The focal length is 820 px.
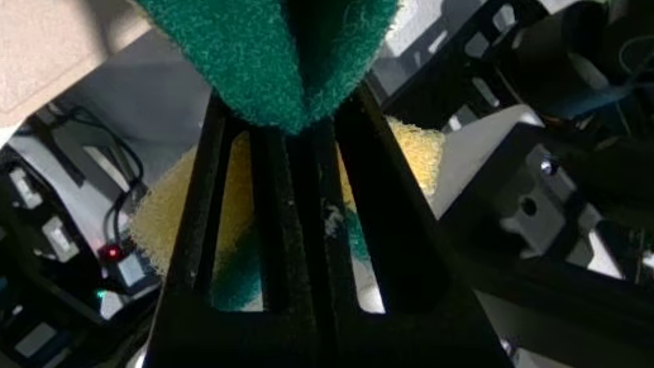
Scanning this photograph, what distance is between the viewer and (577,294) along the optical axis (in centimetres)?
31.4

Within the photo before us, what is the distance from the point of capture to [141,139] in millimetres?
1236

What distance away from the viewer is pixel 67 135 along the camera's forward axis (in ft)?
3.866

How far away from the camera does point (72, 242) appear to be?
3.918 feet

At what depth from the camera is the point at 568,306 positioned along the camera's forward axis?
1.032 ft

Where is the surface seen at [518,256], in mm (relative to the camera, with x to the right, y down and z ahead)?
(76, 28, 355)

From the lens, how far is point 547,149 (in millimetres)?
379

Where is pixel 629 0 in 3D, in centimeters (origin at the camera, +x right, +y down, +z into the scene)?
(21.1, -13.1, 60.6)

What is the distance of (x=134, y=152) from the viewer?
1262 millimetres

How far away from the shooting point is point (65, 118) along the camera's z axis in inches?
46.14

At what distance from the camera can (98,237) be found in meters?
1.206
